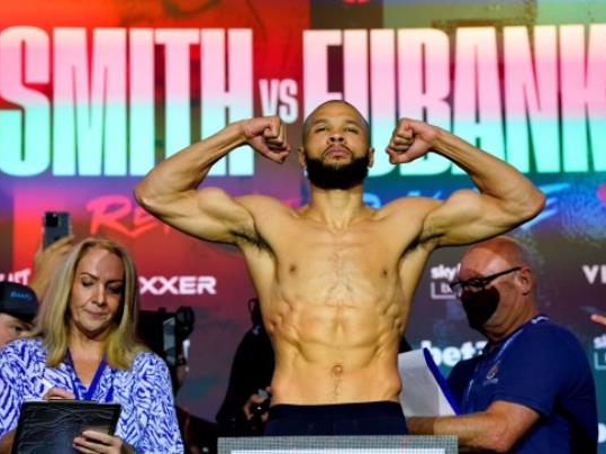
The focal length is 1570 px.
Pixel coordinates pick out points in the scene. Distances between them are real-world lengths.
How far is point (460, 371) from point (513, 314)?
0.41 metres

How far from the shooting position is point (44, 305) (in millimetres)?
4769

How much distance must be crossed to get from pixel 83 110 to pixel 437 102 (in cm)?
151

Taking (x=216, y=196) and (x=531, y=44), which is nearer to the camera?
(x=216, y=196)

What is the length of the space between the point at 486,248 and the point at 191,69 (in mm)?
2012

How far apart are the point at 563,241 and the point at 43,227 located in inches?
86.2

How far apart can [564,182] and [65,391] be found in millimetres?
2922

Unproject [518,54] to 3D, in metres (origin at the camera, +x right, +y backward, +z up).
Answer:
(0.93, -6.77, 0.74)

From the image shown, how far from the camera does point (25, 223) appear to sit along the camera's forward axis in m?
6.66

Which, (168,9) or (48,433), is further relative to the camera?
(168,9)

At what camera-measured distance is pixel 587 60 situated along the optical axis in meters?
6.76

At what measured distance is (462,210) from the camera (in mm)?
4688

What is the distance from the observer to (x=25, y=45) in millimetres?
6765

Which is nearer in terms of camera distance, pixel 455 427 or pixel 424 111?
pixel 455 427

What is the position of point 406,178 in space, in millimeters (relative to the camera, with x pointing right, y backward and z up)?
(441, -6711, 209)

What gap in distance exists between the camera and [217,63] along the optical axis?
676 cm

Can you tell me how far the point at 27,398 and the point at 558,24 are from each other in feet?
10.6

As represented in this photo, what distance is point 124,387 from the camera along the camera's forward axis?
183 inches

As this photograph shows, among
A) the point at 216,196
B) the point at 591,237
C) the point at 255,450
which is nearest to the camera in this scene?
the point at 255,450

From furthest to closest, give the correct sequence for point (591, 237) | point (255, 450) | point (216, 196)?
point (591, 237)
point (216, 196)
point (255, 450)

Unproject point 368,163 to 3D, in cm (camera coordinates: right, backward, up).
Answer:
(19, -463, 19)

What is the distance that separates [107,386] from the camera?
464 centimetres

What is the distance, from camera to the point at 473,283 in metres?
5.18
